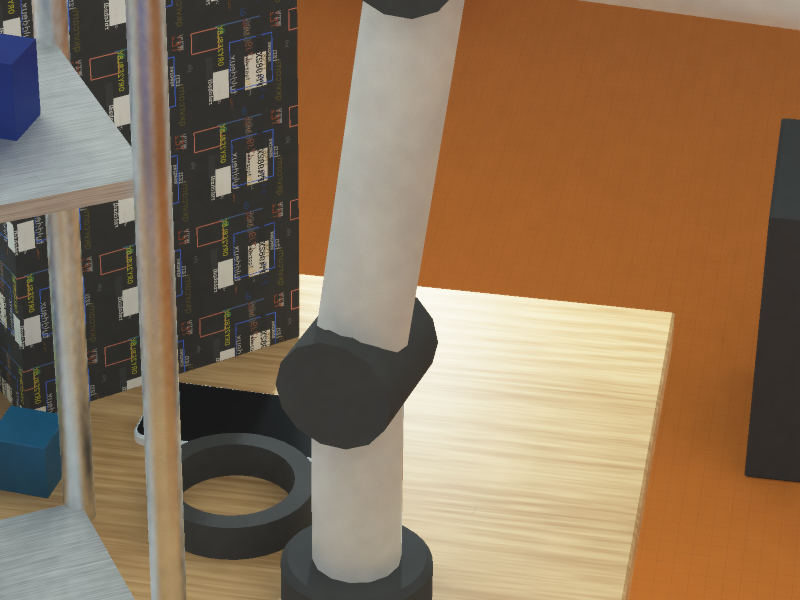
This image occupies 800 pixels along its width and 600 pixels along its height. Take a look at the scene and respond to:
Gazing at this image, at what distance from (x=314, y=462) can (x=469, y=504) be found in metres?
0.180

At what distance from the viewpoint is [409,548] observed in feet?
5.341

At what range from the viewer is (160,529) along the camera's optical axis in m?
1.510

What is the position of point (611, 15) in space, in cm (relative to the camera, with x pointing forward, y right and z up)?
(388.4, 29.9, 40.2)

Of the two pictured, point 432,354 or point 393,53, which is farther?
point 432,354

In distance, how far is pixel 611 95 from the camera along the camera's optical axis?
12.058 ft

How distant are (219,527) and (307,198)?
1.785 metres

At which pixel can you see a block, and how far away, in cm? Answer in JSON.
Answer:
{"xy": [29, 452], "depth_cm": 170.9}

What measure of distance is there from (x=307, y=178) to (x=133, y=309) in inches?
66.06

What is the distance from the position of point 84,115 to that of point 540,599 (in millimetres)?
417

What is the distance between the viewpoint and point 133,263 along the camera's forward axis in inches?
70.24

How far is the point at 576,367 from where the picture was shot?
6.109ft

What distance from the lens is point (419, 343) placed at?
154.5cm

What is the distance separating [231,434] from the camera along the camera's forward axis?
174.6 cm

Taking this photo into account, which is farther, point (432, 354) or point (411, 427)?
point (411, 427)

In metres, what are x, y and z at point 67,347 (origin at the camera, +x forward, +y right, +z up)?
(1.635, -0.198, -0.028)

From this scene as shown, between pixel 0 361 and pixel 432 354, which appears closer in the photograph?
pixel 432 354

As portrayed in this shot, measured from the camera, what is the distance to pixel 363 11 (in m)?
1.416
